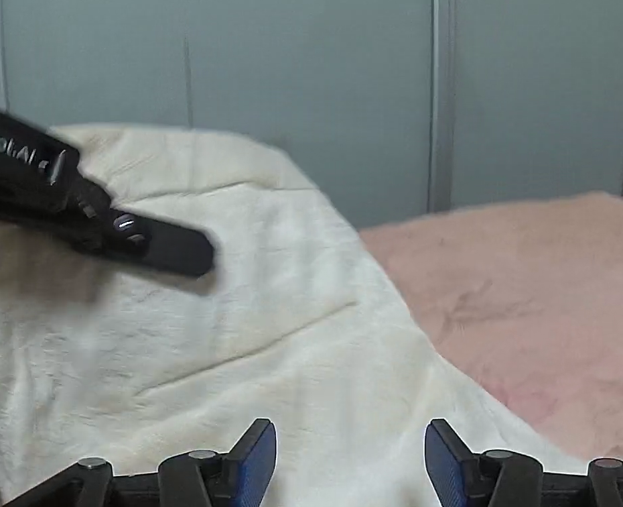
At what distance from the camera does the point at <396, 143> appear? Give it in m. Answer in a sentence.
Its depth is about 0.905 metres.
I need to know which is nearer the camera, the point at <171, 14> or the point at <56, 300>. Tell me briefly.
the point at <56, 300>
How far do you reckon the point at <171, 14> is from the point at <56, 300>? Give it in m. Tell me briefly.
Somewhere around 0.655 metres.
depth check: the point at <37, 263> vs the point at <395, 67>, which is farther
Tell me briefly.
The point at <395, 67>, by depth.
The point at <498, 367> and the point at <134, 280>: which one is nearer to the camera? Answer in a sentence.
The point at <134, 280> is in front.
